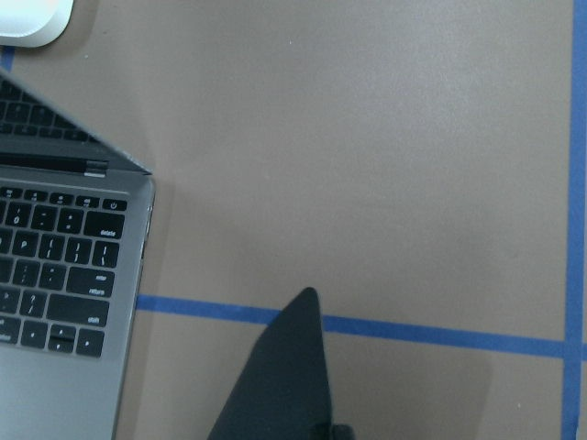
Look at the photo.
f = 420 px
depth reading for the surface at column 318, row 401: 7.3 inches
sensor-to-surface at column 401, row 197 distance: 10.5 inches
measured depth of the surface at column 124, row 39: 11.9 inches
